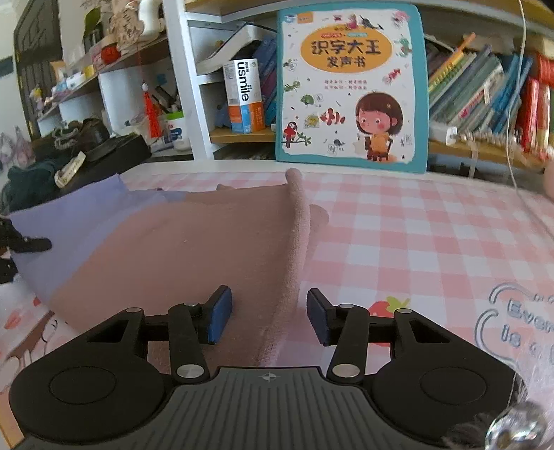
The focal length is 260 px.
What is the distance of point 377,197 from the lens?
29.6 cm

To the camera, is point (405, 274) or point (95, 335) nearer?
point (95, 335)

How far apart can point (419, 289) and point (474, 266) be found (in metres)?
0.06

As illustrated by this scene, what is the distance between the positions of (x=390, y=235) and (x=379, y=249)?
25 millimetres

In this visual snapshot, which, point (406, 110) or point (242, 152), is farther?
point (242, 152)

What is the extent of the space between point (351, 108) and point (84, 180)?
0.55 metres

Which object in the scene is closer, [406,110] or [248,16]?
[406,110]

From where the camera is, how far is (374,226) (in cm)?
24.6

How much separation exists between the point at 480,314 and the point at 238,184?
0.33 meters

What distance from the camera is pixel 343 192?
314 mm

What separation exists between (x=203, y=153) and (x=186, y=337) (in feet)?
1.62

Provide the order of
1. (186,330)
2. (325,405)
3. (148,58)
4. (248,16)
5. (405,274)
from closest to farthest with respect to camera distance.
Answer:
(325,405) < (186,330) < (405,274) < (248,16) < (148,58)

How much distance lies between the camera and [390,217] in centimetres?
25.6

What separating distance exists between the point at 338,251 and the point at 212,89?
464 mm

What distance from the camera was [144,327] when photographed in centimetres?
7.6

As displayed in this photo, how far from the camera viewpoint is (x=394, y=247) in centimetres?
21.5

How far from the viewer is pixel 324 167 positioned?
0.40 metres

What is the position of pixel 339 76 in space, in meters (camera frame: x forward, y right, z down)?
(0.356, 0.099, -0.230)

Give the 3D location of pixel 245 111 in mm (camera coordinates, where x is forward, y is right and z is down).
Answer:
(458, -57, -212)

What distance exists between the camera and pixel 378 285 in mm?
180

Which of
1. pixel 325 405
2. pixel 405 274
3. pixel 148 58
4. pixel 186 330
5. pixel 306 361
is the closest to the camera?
pixel 325 405

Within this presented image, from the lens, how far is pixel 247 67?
1.385 feet

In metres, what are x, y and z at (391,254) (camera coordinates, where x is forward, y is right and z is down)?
(0.208, 0.097, 0.024)
